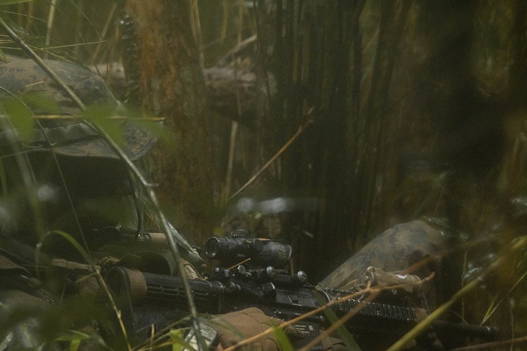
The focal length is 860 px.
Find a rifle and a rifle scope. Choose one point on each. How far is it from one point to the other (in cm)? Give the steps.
Rifle: pixel (264, 294), depth ≈ 162.7 cm
Rifle scope: pixel (248, 250), depth ≈ 167.1 cm
Difference across the image ≈ 8.5 cm
Depth difference = 167.1 - 162.7 = 4.4 cm
Total distance = √(difference across the image² + depth difference²) = √(8.5² + 4.4²) = 9.6 cm
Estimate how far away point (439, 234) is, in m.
2.01
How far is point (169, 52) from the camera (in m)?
2.18
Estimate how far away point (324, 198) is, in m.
2.18
